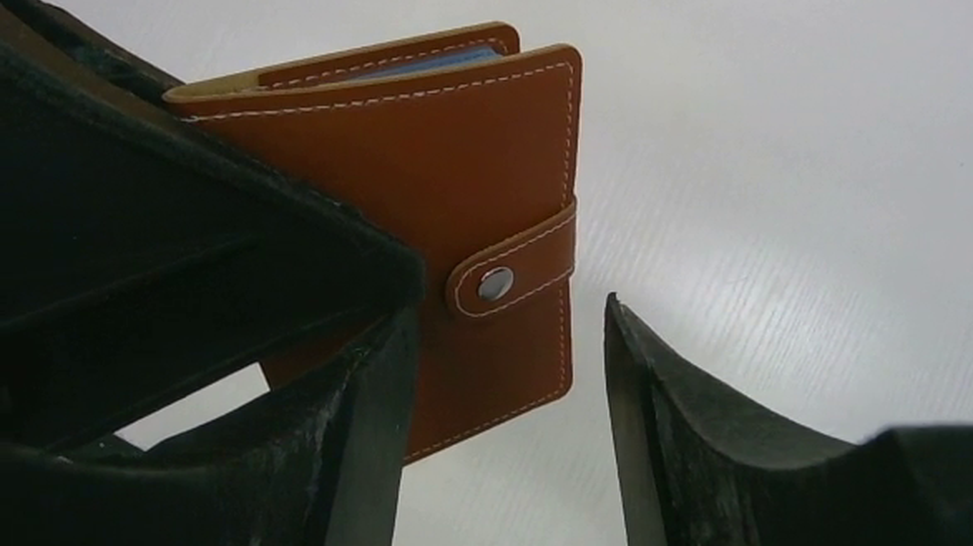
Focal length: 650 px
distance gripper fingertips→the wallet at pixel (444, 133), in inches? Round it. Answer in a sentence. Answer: The distance separating the wallet at pixel (444, 133) from the fingertips is 2in.
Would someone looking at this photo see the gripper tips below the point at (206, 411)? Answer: No.
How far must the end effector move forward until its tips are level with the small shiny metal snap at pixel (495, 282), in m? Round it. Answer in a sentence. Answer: In the gripper's forward direction, the gap from the tips to the small shiny metal snap at pixel (495, 282) measures 0.01m.
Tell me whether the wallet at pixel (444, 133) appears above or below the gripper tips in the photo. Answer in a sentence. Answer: The wallet at pixel (444, 133) appears above the gripper tips in the photo.
